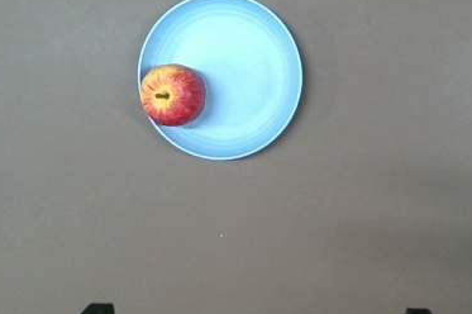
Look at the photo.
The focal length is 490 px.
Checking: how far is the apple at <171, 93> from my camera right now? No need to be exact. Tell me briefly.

Roughly 22 inches.

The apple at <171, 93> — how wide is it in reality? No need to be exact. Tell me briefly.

About 3 inches, judging by the image.

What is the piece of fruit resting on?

a blue plate

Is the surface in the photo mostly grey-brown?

yes

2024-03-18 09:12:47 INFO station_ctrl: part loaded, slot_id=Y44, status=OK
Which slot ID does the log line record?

Y44

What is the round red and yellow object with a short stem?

an apple

